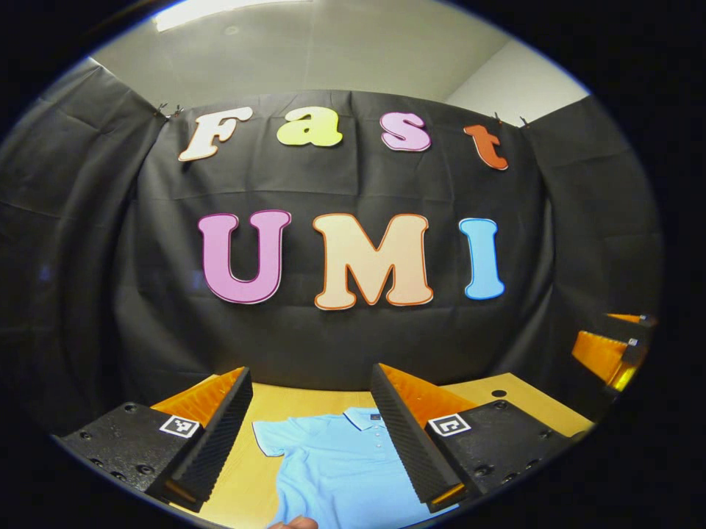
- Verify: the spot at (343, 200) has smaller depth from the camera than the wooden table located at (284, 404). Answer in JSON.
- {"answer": false}
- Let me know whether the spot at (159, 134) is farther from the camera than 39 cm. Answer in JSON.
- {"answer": true}
